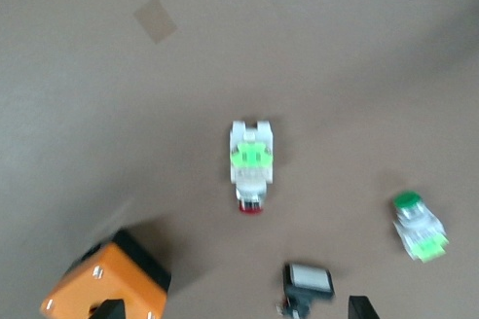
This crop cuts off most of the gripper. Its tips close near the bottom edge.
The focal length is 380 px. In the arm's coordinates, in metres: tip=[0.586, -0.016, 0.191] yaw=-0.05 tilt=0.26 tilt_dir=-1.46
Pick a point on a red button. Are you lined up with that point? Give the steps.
Red button: pixel (252, 164)
Where the gripper would land: (242, 167)
Offset right in the picture ≈ 0.008 m
Offset up in the picture ≈ 0.002 m
Picture right, in the arm's axes = (cos(yaw), sin(yaw)) = (cos(-0.05), sin(-0.05)) = (0.999, -0.050)
Picture up, in the arm's axes = (-sin(yaw), cos(yaw)) = (0.050, 0.999)
Move = offset right · picture right + offset up · picture up = 0.008 · (0.999, -0.050) + 0.002 · (0.050, 0.999) = (0.008, 0.002) m
Goal = tip + move = (0.586, -0.016) + (0.008, 0.002) = (0.594, -0.014) m
Length of the move = √(0.008² + 0.002²) = 0.008 m
Lined up (within 0.02 m)? 0.008 < 0.02, so yes
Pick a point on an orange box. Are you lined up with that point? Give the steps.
Orange box: pixel (107, 287)
Where the gripper would land: (242, 167)
Offset right in the picture ≈ -0.118 m
Offset up in the picture ≈ -0.088 m
Picture right, in the arm's axes = (cos(yaw), sin(yaw)) = (cos(-0.05), sin(-0.05)) = (0.999, -0.050)
Picture up, in the arm's axes = (-sin(yaw), cos(yaw)) = (0.050, 0.999)
Move = offset right · picture right + offset up · picture up = -0.118 · (0.999, -0.050) + (-0.088) · (0.050, 0.999) = (-0.122, -0.082) m
Goal = tip + move = (0.586, -0.016) + (-0.122, -0.082) = (0.464, -0.098) m
Length of the move = √((-0.122)² + (-0.082)²) = 0.147 m
Lined up (within 0.02 m)? 0.147 ≥ 0.02, so no
